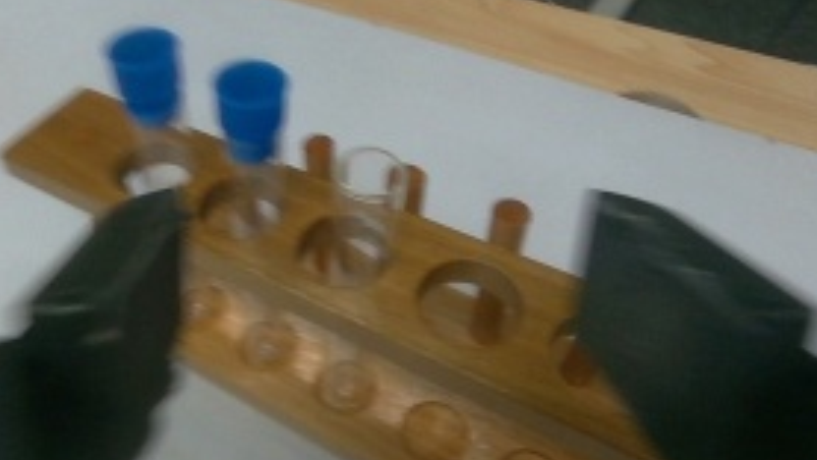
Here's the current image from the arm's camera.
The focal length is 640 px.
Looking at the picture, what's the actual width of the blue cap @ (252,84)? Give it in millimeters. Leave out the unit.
13
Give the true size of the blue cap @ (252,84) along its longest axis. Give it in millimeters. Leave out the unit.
21
